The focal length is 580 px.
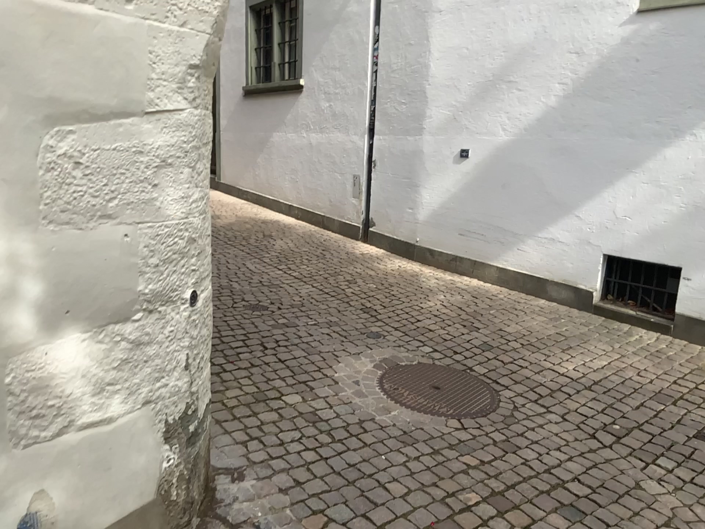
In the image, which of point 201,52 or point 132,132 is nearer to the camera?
point 132,132

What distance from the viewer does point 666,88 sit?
4.26 metres

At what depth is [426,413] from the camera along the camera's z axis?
316cm

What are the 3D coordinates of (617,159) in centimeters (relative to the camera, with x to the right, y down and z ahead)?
(212, -82, 459)

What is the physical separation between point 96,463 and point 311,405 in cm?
142

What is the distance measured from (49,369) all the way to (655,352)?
382 cm

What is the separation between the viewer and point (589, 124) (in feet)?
15.5

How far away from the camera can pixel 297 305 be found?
459cm

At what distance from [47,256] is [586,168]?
4325 millimetres

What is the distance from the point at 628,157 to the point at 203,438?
3.88m

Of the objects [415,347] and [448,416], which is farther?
[415,347]

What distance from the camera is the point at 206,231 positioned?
81.1 inches

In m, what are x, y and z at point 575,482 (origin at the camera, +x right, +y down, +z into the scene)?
(1.03, 0.97, 2.62)

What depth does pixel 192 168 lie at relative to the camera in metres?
1.92

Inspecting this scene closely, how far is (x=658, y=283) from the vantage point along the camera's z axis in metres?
4.45

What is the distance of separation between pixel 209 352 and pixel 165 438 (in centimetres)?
32

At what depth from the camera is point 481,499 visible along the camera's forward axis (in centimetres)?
243

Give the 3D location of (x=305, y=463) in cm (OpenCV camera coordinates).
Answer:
(-18, 87, 257)

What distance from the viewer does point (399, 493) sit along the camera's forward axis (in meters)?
2.42

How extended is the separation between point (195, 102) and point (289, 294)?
306 cm

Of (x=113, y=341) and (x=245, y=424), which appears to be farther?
(x=245, y=424)

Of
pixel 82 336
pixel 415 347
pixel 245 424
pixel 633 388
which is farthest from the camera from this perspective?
pixel 415 347

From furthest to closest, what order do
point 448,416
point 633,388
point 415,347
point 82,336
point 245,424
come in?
1. point 415,347
2. point 633,388
3. point 448,416
4. point 245,424
5. point 82,336
